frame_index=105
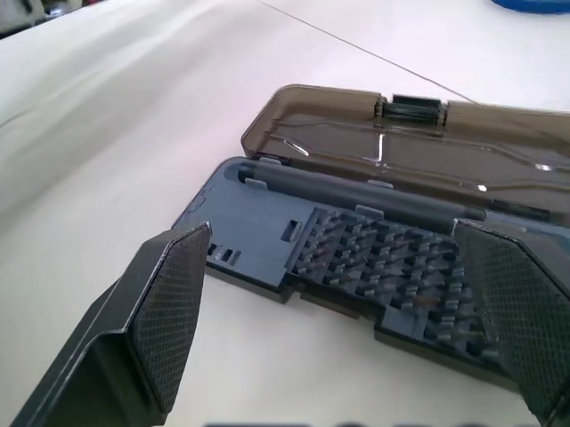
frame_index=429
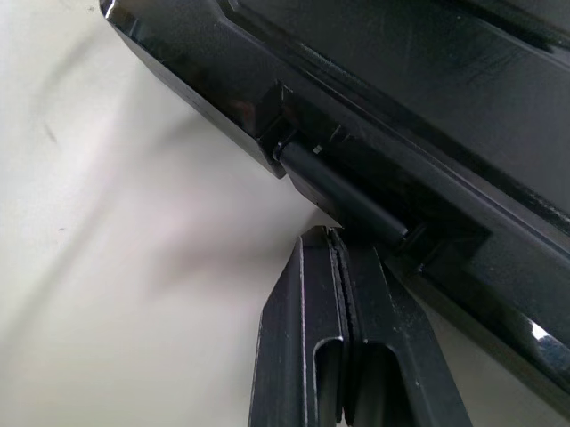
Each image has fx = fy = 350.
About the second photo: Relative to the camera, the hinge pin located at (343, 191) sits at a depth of 7 cm.
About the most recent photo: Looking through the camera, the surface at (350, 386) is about 6 cm away.
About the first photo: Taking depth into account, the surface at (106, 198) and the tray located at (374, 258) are 21 cm apart.
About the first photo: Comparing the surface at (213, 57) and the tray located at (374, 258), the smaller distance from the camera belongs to the tray located at (374, 258).
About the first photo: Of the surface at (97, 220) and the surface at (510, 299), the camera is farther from the surface at (97, 220).
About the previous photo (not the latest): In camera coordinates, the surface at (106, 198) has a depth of 27 cm.
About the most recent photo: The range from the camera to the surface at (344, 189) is 7 cm.
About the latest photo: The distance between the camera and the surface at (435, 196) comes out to 6 cm.
